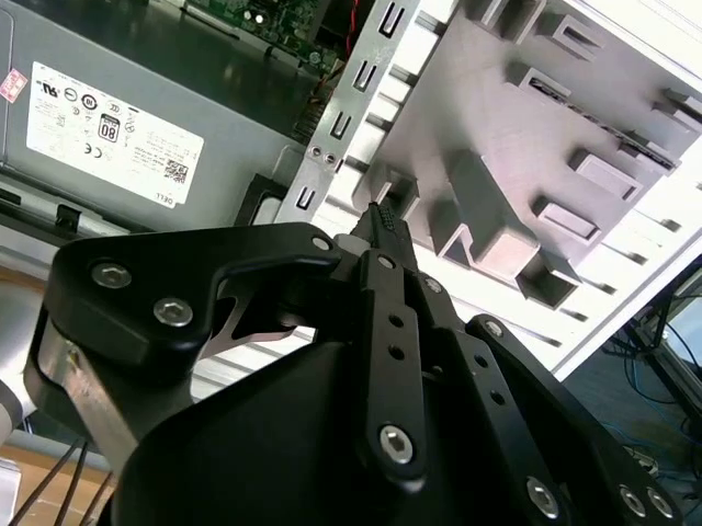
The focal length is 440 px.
<question>I want the one farther from the camera, the fixture at pixel <516, 122> or the power supply at pixel <133, 176>. Answer in a sentence.</question>
<answer>Measured from the camera, the farther of the fixture at pixel <516, 122> and the power supply at pixel <133, 176> is the fixture.</answer>
<question>Along the viewing direction, how far away is the point at <434, 152>? Answer in a sentence.</question>
<answer>Judging by eye, the point at <434, 152> is 35 centimetres from the camera.</answer>
<question>Give the depth of the point at <553, 432> relative to the camera. Answer in a sentence.</question>
<answer>The camera sees the point at <553, 432> at a depth of 10 centimetres.</answer>
<question>What's the camera depth reading for the point at <578, 386>? Answer in a sentence.</question>
<answer>The distance between the lens and the point at <578, 386> is 164 centimetres.</answer>
<question>Determine whether the point at <423, 86> or the point at <425, 382> is closer to the camera. Answer in a sentence.</question>
<answer>Of the two, the point at <423, 86> and the point at <425, 382>, the one nearest the camera is the point at <425, 382>.</answer>
<question>Give the depth of the point at <667, 400> relative to the camera. Answer in a sentence.</question>
<answer>From the lens, the point at <667, 400> is about 168 centimetres away.</answer>
<question>Tell me the distance from the viewpoint to the point at <403, 52>. Answer in a sentence.</question>
<answer>The camera sees the point at <403, 52> at a depth of 32 centimetres.</answer>
<question>What's the as-the-crow-flies distance from the power supply at pixel <133, 176> to the fixture at pixel <516, 122>? Answer in a sentence.</question>
<answer>The straight-line distance between the power supply at pixel <133, 176> and the fixture at pixel <516, 122> is 28 centimetres.</answer>
